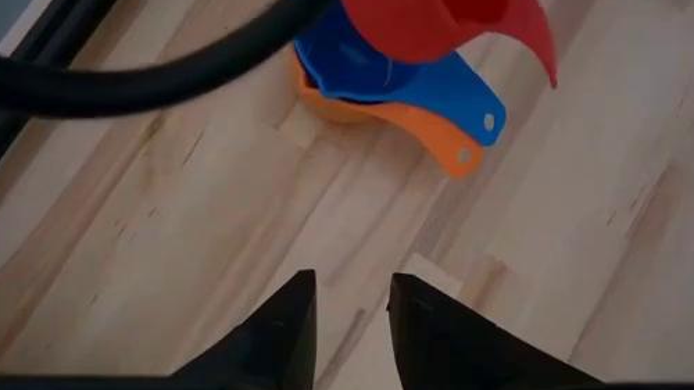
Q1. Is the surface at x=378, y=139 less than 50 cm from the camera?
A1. Yes.

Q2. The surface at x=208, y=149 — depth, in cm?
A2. About 28.7 cm.

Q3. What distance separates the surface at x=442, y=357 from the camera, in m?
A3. Estimated at 0.073 m.

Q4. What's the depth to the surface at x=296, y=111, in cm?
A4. 30.0 cm, roughly.

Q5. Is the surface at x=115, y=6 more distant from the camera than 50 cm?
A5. No.

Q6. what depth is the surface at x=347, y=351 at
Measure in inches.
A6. That's 11.4 in.

